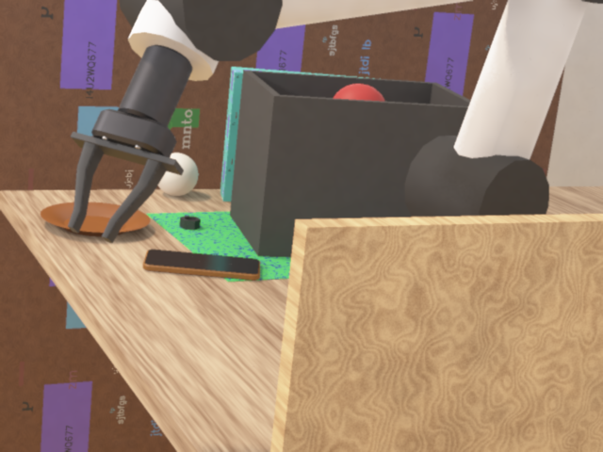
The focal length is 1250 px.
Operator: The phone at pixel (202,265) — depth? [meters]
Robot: About 1.6 m
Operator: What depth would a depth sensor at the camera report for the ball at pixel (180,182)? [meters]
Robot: About 1.9 m
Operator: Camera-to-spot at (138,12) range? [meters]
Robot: About 1.2 m
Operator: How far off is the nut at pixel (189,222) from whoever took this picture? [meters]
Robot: About 1.8 m
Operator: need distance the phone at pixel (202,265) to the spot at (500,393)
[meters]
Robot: About 0.7 m
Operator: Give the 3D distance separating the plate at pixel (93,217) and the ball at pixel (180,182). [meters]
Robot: About 0.2 m
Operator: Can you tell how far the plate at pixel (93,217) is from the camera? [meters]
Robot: About 1.8 m
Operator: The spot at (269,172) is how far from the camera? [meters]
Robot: About 1.7 m
